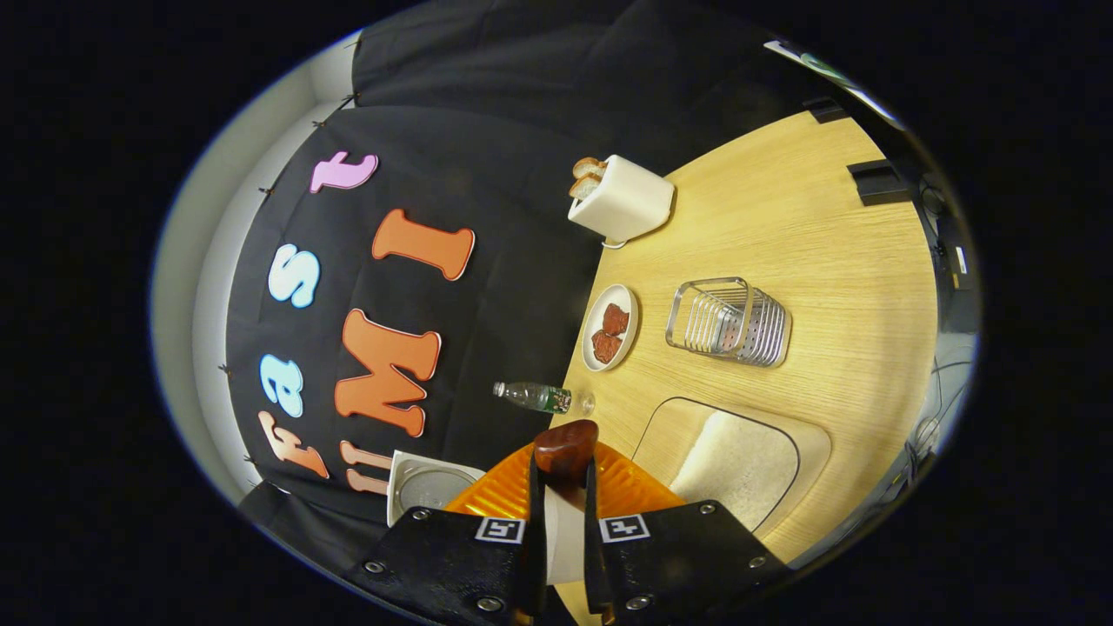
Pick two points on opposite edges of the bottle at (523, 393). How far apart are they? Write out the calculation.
Real size ≈ 15.8 cm
Edge pixels: (494, 388), (571, 403)
Size in pixels = √((571 − 494)² + (403 − 388)²) = 78 px
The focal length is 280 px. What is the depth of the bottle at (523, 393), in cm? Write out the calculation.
Distance = focal length × real size / size in pixels = 280 × 15.8 / 78 = 56.7 cm
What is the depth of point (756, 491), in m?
0.17
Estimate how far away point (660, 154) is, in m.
0.69
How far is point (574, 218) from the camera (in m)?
0.57
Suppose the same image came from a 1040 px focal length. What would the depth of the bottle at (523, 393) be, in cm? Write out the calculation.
Distance = focal length × real size / size in pixels = 1040 × 15.8 / 78 = 210.7 cm
